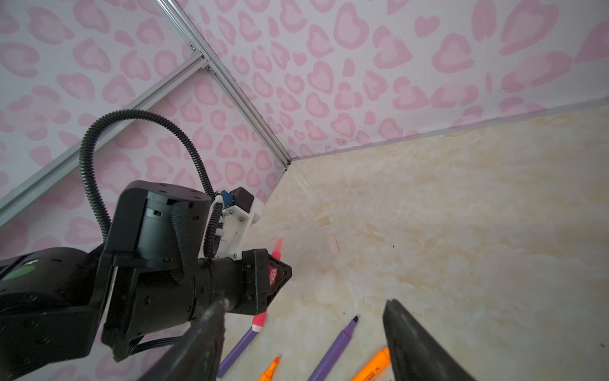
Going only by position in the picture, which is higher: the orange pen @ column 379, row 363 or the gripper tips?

the gripper tips

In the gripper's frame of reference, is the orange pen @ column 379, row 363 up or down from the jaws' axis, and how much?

19.4 cm down

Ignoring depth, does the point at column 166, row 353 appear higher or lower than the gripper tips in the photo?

lower

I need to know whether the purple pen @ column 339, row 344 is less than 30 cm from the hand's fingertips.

yes

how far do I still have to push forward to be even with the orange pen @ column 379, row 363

7.6 cm

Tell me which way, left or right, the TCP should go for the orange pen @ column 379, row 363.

right

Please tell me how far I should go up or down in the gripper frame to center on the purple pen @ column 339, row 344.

21.5 cm down

